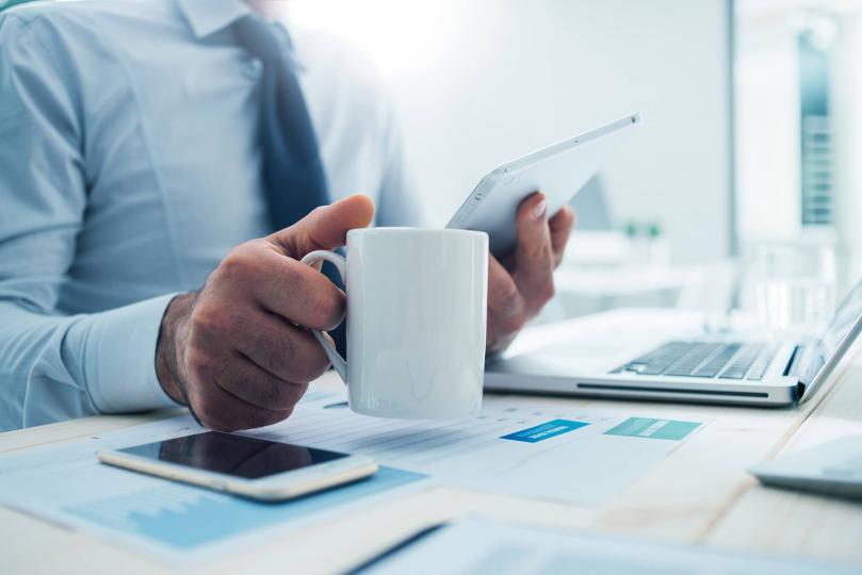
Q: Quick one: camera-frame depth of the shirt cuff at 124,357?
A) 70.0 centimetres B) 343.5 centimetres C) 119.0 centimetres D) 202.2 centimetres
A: A)
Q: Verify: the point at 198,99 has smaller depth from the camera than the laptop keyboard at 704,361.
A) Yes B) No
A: B)
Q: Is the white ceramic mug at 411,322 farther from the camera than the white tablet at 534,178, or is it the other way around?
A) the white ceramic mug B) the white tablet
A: B)
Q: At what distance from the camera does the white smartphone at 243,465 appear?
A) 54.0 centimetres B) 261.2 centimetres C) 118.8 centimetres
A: A)
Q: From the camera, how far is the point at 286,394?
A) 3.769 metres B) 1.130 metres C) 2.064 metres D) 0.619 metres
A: D)
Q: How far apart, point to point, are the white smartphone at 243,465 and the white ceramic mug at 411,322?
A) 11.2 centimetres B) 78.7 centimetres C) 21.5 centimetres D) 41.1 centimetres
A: A)
